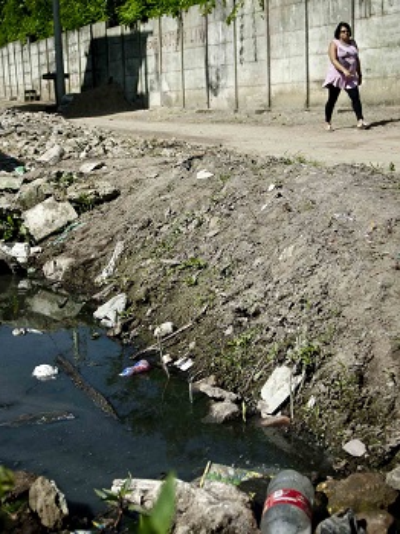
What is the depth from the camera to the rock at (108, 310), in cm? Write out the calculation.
Edge pixels: (123, 292), (104, 326)
Physical size across the view ≈ 26.4 cm
Size in the image = √((123 - 104)² + (326 - 292)²) = 39 px
Focal length ≈ 690 px
Distance = focal length · physical size / size in the image = 690 · 26.4 / 39 = 467.1 cm
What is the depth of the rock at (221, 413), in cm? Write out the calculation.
Edge pixels: (202, 418), (240, 413)
Physical size across the view ≈ 18.1 cm
Size in the image = √((240 - 202)² + (418 - 413)²) = 38 px
Distance = focal length · physical size / size in the image = 690 · 18.1 / 38 = 328.7 cm
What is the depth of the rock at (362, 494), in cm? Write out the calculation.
Edge pixels: (327, 500), (397, 492)
Physical size across the view ≈ 25.8 cm
Size in the image = √((397 - 327)² + (500 - 492)²) = 70 px
Distance = focal length · physical size / size in the image = 690 · 25.8 / 70 = 254.3 cm
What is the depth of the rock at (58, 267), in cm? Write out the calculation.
Edge pixels: (42, 266), (72, 266)
Physical size across the view ≈ 25.1 cm
Size in the image = 72 - 42 = 30 px
Distance = focal length · physical size / size in the image = 690 · 25.1 / 30 = 577.3 cm
